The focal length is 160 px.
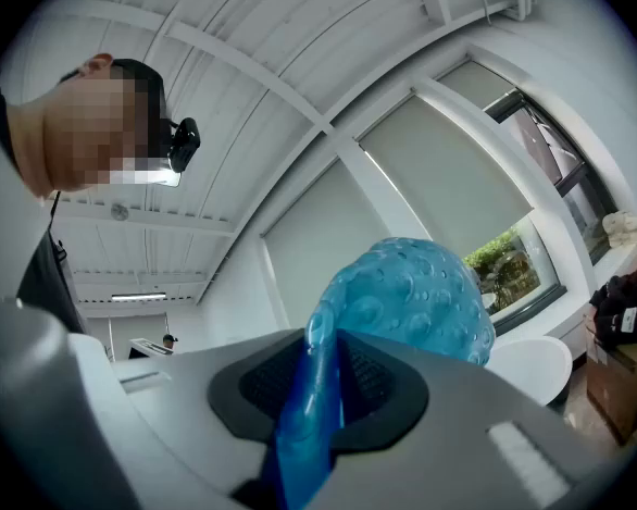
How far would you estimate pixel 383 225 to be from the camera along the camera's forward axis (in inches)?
49.63

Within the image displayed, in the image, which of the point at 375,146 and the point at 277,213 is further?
the point at 277,213

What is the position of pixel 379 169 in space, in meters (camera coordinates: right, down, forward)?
(0.483, -0.678, 1.155)

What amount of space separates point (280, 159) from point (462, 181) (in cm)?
164.8

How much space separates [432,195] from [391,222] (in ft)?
1.264

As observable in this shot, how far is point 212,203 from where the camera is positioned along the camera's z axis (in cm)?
178.8

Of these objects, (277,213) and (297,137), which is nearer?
(297,137)

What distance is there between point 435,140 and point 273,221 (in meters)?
1.965

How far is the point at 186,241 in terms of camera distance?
6.943 feet

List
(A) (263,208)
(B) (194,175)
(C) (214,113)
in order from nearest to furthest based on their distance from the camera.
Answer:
1. (C) (214,113)
2. (B) (194,175)
3. (A) (263,208)

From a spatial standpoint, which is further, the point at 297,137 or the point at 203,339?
the point at 203,339

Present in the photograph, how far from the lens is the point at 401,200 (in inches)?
41.13

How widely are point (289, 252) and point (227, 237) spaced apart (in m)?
1.111

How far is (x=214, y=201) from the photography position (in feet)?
5.835

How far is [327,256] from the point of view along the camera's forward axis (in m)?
1.585

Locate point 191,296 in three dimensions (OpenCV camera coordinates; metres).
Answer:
(-3.382, 1.116, 3.721)

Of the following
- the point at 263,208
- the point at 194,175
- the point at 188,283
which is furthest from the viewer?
the point at 188,283

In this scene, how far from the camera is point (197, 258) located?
2567 millimetres

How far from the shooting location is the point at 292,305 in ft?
6.059

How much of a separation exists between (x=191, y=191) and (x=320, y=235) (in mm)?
1536

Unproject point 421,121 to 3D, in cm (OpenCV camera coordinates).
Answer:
(87.7, -114.9, 101.9)

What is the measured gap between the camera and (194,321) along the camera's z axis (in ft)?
11.672

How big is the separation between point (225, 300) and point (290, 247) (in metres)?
1.838
